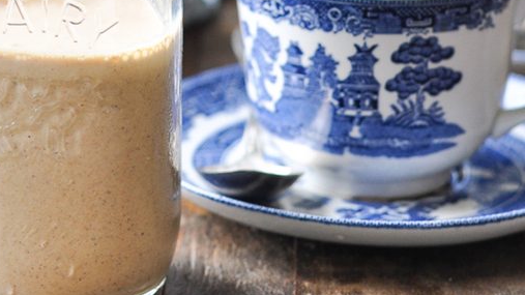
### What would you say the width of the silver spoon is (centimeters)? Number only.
2.8

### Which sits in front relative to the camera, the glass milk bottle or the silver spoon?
glass milk bottle

